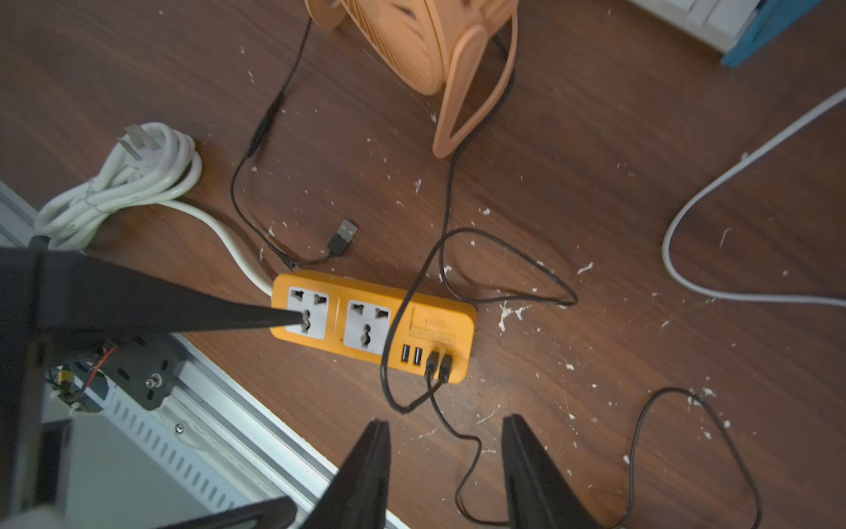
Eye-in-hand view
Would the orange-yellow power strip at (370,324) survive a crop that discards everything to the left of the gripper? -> No
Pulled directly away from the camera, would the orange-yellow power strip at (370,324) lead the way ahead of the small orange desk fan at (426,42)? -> Yes
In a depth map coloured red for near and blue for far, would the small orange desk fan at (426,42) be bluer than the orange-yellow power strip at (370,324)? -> No
